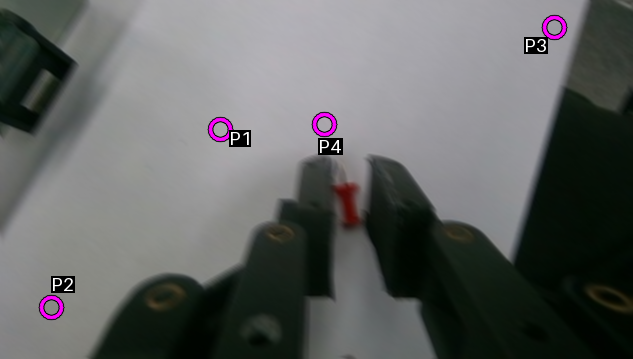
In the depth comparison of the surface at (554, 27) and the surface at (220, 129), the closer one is the surface at (220, 129).
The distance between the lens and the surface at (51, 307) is 99 millimetres.
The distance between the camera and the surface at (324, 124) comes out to 118 millimetres.
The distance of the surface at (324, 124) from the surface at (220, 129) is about 37 millimetres.
